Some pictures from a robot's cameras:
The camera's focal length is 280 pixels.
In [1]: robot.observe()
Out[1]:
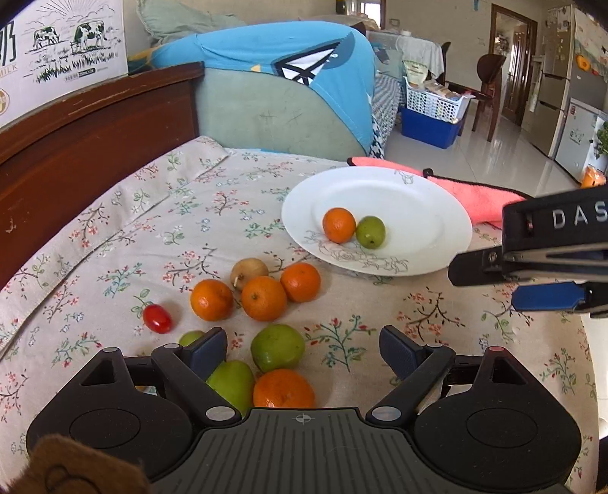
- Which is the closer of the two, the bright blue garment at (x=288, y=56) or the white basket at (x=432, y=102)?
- Out of the bright blue garment at (x=288, y=56) and the white basket at (x=432, y=102), closest to the camera is the bright blue garment.
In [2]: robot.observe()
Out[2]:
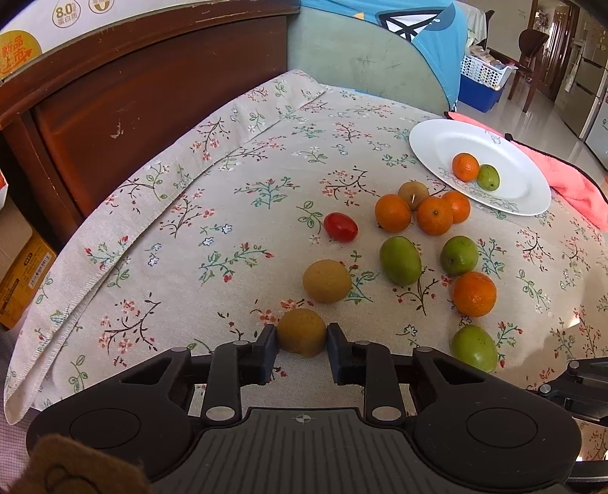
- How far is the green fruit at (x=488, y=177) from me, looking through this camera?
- Relative to the camera, the green fruit at (x=488, y=177) sits at a depth of 25.6 centimeters.
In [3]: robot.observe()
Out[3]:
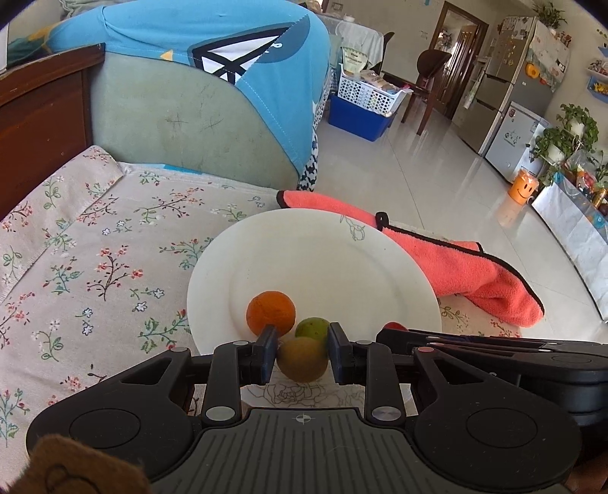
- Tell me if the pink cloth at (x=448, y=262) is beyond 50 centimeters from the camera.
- No.
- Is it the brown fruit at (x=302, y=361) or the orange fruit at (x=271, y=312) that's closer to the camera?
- Measured from the camera, the closer of the brown fruit at (x=302, y=361) and the orange fruit at (x=271, y=312) is the brown fruit.
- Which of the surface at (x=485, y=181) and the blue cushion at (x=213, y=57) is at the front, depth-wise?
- The surface at (x=485, y=181) and the blue cushion at (x=213, y=57) differ in depth, and the closer of them is the blue cushion at (x=213, y=57).
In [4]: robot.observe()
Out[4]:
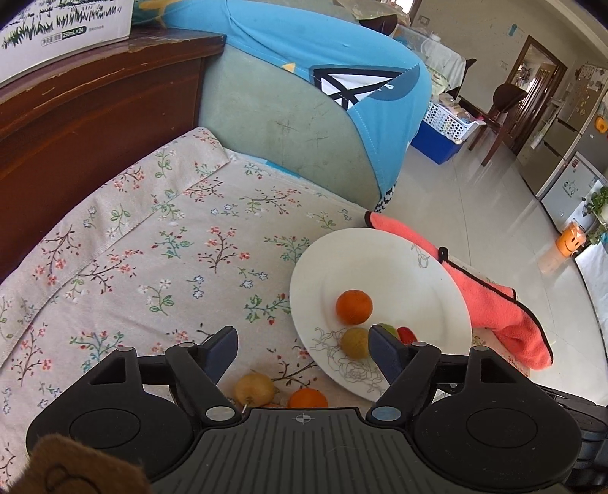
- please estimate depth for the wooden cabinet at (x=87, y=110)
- Looking through the camera, the wooden cabinet at (x=87, y=110) is about 18.4 centimeters away.
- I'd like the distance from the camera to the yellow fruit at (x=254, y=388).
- The range from the camera to the yellow fruit at (x=254, y=388) is 18.5 centimeters.
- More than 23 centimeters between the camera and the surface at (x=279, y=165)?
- Yes.
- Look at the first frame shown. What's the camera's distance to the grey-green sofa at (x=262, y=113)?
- Looking through the camera, the grey-green sofa at (x=262, y=113) is about 44.6 centimeters away.
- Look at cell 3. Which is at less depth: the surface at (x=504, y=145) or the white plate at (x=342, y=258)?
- When the surface at (x=504, y=145) and the white plate at (x=342, y=258) are compared by distance to the camera, the closer is the white plate at (x=342, y=258).
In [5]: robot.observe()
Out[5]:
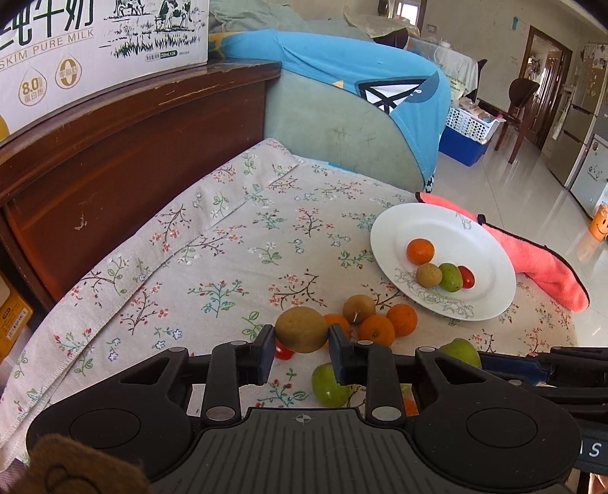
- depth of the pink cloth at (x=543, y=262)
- The estimated depth of the pink cloth at (x=543, y=262) from the camera is 31.5 centimeters.
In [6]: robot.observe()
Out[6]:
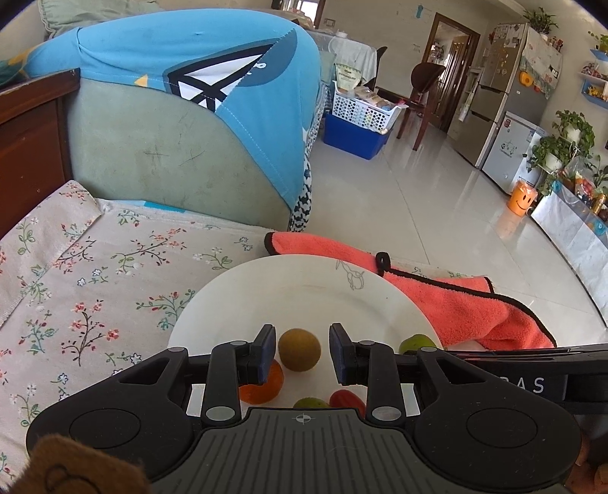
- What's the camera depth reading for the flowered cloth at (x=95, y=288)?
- Relative to the camera, the flowered cloth at (x=95, y=288) sits at a depth of 20.5 centimeters.
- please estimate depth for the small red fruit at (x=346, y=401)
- Seen from the camera, the small red fruit at (x=346, y=401) lies at a depth of 16.2 centimeters.
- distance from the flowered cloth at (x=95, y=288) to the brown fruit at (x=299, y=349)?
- From the flowered cloth at (x=95, y=288) to the brown fruit at (x=299, y=349) it is 19.0 centimeters.
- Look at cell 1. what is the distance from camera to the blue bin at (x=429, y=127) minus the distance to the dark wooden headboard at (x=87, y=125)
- The depth of the blue bin at (x=429, y=127) minus the depth of the dark wooden headboard at (x=87, y=125) comes out to 130.3 centimeters.
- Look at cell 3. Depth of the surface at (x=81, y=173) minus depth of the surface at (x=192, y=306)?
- Subtracting the depth of the surface at (x=192, y=306) from that of the surface at (x=81, y=173) gives 5.8 centimeters.
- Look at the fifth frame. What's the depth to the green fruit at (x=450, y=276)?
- The green fruit at (x=450, y=276) lies at roughly 28.5 centimeters from the camera.
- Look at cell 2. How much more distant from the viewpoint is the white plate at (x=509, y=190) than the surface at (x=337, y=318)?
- The depth gap between the surface at (x=337, y=318) and the farther white plate at (x=509, y=190) is 9.3 centimeters.
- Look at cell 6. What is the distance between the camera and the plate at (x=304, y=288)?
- Seen from the camera, the plate at (x=304, y=288) lies at a depth of 24.6 centimeters.
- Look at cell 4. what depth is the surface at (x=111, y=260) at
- The surface at (x=111, y=260) is at a depth of 23.7 centimeters.
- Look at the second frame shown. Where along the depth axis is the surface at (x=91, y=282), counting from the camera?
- By my estimate, the surface at (x=91, y=282) is 17.8 centimeters from the camera.
